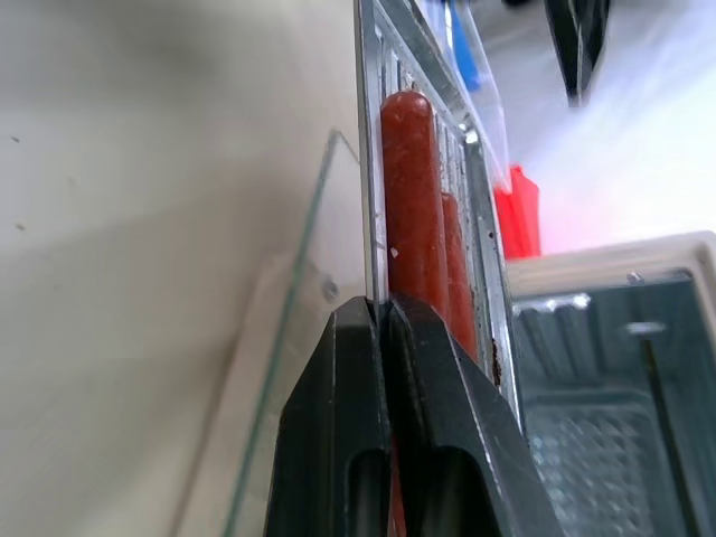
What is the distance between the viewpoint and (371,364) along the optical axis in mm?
69

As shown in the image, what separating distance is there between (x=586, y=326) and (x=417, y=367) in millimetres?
302

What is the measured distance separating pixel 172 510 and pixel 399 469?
0.386 ft

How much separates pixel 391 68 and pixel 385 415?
12.4 cm

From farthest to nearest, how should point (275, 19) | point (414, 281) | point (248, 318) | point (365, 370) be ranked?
point (275, 19) → point (248, 318) → point (414, 281) → point (365, 370)

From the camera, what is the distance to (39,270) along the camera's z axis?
133mm

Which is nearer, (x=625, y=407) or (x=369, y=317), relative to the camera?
(x=369, y=317)

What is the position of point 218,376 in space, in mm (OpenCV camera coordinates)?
(-54, 44, 179)

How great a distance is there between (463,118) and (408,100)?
11.1cm

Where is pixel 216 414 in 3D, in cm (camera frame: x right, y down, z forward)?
(-5.4, 5.8, 17.3)

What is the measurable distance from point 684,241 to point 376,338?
260 mm

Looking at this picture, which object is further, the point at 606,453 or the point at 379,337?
the point at 606,453

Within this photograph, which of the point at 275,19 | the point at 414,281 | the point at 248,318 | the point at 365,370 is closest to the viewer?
the point at 365,370

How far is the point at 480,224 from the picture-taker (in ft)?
0.686

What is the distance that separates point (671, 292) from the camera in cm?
26.3

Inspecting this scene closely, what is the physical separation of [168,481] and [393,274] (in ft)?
0.365

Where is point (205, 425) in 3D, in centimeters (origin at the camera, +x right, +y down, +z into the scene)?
(-5.6, 6.0, 16.8)

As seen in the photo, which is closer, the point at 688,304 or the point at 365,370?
the point at 365,370

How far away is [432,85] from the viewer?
7.64 inches

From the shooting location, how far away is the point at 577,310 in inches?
12.17

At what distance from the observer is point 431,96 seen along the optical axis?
0.641ft

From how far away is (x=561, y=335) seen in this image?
33.6 centimetres

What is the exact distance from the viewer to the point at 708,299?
0.237m
